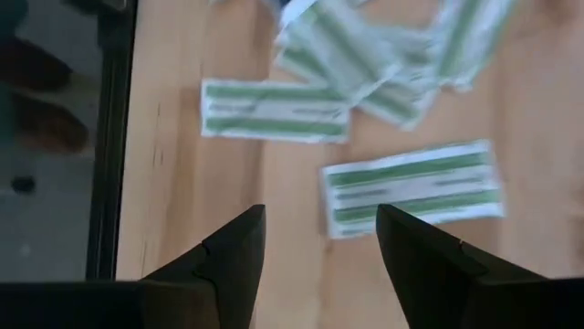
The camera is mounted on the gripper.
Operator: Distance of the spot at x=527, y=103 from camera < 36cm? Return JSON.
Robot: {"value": true}
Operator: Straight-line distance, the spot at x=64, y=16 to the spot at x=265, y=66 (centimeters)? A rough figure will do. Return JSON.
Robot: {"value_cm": 15}
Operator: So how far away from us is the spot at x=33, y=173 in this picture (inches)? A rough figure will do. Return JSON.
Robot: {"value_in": 8}
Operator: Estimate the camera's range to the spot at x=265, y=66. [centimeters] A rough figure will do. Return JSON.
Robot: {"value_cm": 18}
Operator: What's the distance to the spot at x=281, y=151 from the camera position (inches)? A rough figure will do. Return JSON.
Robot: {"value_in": 7}
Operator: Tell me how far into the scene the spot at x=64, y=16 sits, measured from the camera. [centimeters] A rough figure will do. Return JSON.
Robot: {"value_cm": 20}
